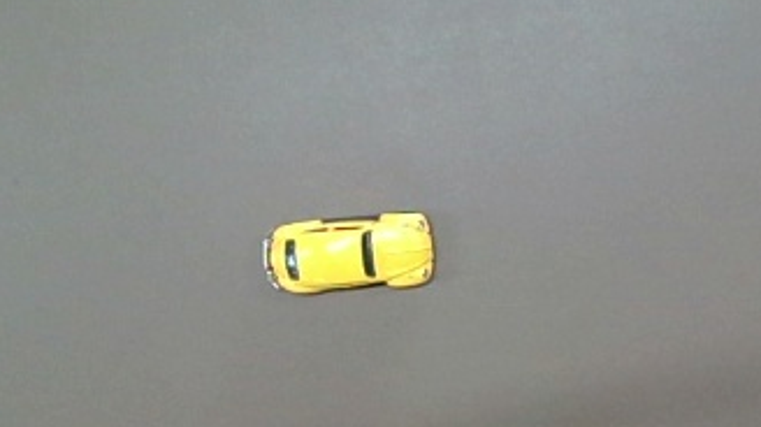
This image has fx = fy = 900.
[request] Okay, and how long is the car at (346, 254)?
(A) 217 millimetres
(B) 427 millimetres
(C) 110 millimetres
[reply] (C)
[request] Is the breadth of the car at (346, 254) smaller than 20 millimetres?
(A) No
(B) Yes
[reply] (A)
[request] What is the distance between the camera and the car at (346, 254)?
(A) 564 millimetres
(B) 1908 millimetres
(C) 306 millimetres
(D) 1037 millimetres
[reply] (A)
